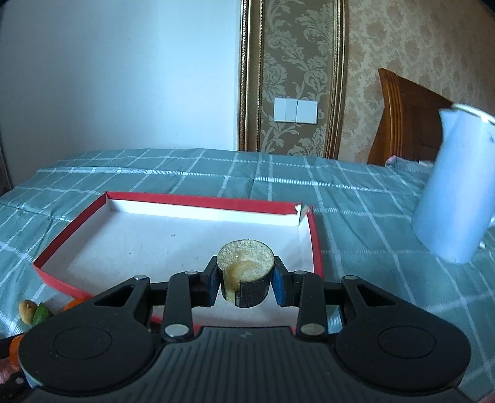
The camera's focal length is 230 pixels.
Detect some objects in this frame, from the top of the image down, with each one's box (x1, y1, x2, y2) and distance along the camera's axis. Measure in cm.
1. wooden chair: [368, 68, 452, 165], 83.7 cm
2. white light switch: [273, 98, 286, 122], 78.5 cm
3. white light switch: [286, 98, 298, 122], 79.3 cm
4. white light switch: [295, 100, 318, 124], 81.6 cm
5. red and white tray: [33, 192, 323, 327], 29.1 cm

